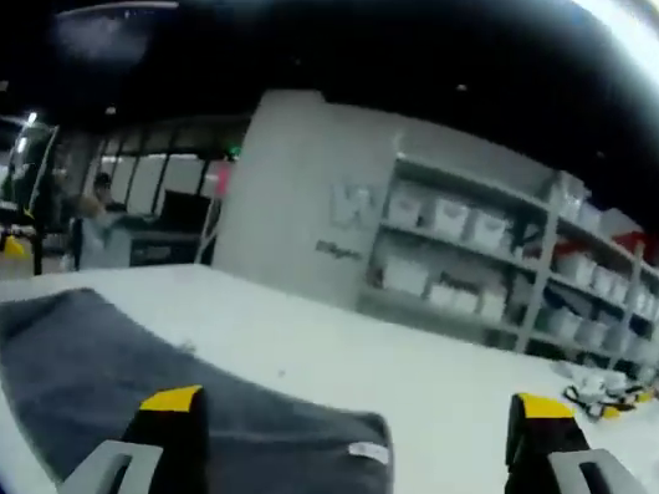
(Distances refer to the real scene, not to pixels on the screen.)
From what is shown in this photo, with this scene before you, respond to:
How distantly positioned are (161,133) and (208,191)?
1.788 metres

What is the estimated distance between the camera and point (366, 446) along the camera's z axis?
0.258 meters

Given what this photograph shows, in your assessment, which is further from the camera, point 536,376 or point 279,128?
point 279,128

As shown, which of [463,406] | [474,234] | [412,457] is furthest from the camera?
[474,234]

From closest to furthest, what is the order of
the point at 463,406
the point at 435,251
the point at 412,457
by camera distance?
the point at 412,457 → the point at 463,406 → the point at 435,251

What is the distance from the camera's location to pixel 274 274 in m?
2.741

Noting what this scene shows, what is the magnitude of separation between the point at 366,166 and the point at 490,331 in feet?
7.044

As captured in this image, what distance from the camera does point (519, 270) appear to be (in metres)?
2.246

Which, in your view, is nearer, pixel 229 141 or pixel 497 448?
pixel 497 448

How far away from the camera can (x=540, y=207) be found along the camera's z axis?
1.673 metres

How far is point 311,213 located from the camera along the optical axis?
8.949ft

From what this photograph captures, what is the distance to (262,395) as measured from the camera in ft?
1.079

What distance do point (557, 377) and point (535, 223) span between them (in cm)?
222.8

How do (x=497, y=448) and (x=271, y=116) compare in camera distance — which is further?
(x=271, y=116)

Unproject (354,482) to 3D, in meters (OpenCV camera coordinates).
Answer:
(0.021, 0.243, 0.192)

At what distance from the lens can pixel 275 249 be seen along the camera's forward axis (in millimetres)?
2749

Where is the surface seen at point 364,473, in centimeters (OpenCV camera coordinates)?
(3.4, 24.5, 20.7)

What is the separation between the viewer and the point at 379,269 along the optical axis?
2.363m

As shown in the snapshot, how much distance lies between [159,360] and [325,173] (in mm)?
2580

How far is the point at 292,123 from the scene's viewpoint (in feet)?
8.884

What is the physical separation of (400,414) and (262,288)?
0.762m

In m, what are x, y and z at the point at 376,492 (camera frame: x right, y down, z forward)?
(0.042, 0.248, 0.178)

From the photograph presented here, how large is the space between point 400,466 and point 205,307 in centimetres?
57.3
